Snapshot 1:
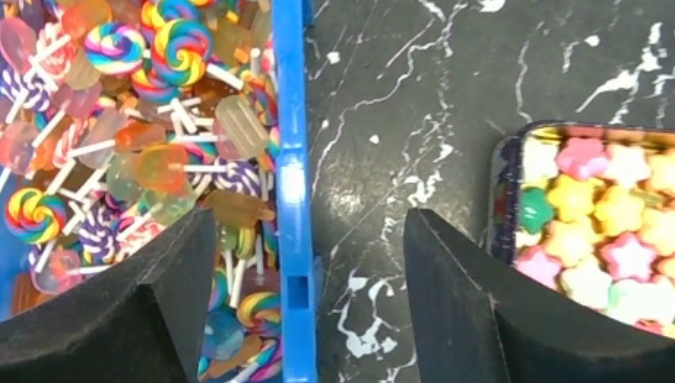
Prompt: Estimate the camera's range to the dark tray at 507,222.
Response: 11.2 in

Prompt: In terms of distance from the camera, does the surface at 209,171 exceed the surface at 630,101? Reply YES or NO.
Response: NO

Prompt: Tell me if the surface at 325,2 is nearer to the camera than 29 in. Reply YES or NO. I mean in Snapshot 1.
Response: YES

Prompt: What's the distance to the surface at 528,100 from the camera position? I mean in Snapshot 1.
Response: 13.0 in

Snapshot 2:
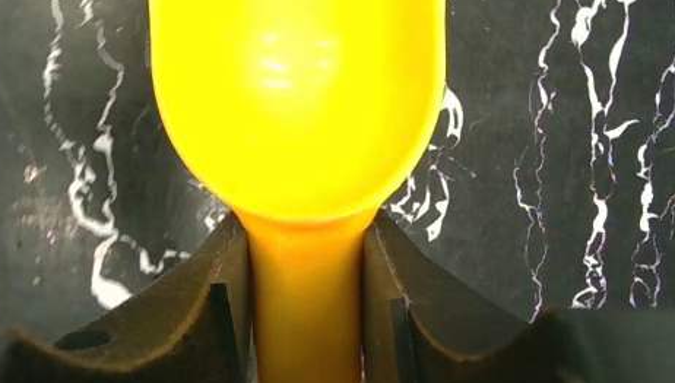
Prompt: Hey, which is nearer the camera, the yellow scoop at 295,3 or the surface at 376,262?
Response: The surface at 376,262

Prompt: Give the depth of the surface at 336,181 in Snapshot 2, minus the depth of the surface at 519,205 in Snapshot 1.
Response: -5.8 in

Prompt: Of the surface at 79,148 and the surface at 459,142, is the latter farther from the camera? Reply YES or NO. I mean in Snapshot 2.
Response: YES

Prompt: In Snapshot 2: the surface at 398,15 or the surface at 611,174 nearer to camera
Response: The surface at 398,15

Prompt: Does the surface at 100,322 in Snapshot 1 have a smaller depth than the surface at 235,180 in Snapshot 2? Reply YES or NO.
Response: YES

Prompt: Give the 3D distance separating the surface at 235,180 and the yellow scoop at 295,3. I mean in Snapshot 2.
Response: 1.7 in

